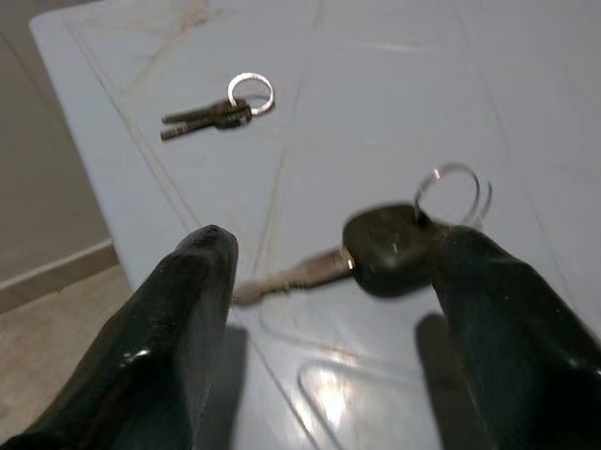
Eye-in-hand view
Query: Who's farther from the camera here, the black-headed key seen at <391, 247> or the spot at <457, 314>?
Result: the black-headed key seen at <391, 247>
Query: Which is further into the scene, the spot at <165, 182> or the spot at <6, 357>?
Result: the spot at <6, 357>
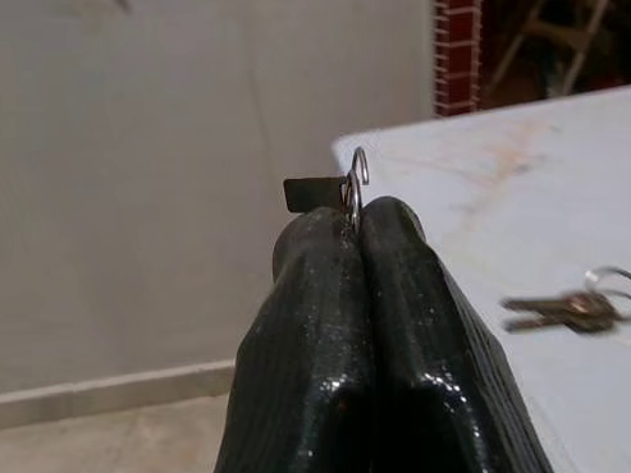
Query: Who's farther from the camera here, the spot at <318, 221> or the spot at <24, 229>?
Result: the spot at <24, 229>
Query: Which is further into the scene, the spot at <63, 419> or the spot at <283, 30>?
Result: the spot at <63, 419>
